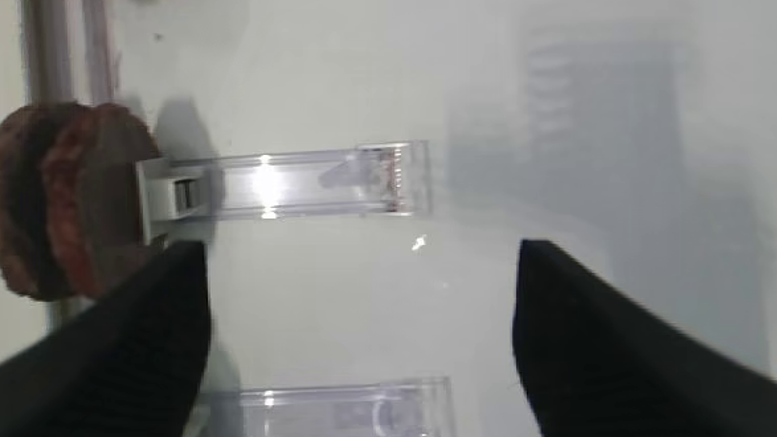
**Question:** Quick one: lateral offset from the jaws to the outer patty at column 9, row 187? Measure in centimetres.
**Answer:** left by 14.2

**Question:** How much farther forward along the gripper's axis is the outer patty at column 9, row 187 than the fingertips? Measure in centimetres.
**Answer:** 13.8

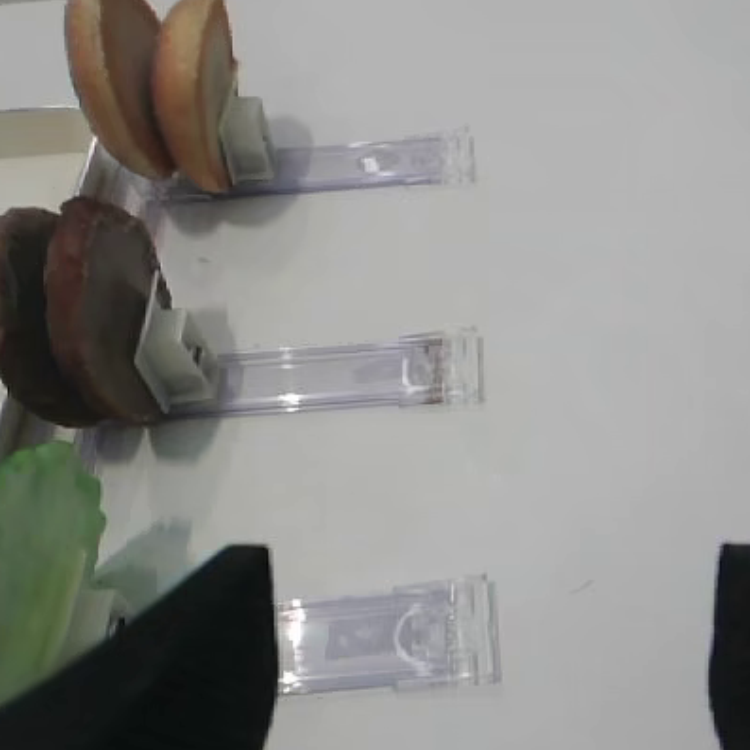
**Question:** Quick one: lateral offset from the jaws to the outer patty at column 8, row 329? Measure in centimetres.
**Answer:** left by 17.5

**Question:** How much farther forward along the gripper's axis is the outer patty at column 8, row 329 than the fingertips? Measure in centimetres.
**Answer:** 22.2

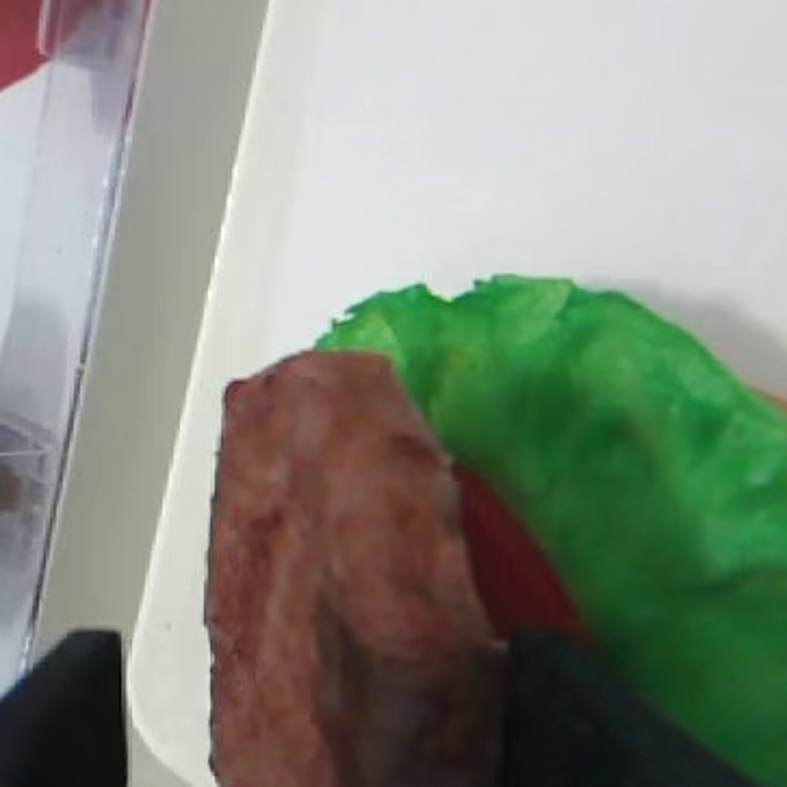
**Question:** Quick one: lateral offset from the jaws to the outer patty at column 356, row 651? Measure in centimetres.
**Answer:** right by 0.5

